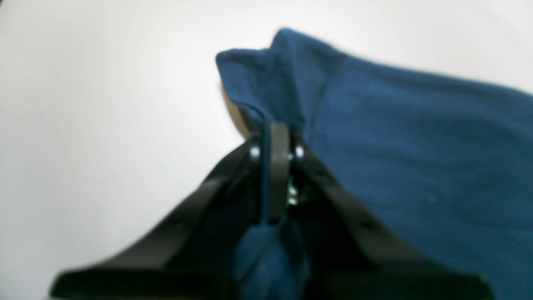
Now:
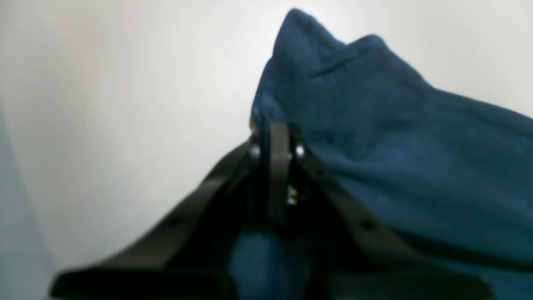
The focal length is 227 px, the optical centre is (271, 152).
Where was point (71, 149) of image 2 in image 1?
out of view
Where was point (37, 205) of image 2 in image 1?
out of view
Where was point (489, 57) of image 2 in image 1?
out of view
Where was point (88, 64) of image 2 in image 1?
out of view
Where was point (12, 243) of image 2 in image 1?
out of view
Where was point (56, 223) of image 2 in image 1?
out of view
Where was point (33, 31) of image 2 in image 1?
out of view
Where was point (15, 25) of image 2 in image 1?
out of view
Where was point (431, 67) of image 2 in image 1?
out of view
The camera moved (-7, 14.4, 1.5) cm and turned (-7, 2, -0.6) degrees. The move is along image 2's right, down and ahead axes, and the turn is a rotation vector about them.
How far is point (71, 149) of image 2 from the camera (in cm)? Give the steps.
In image 1: out of view, so can't triangulate
Depth by eye ≈ 12.0 cm
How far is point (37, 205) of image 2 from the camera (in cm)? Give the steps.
In image 1: out of view, so can't triangulate
Depth by eye ≈ 11.7 cm
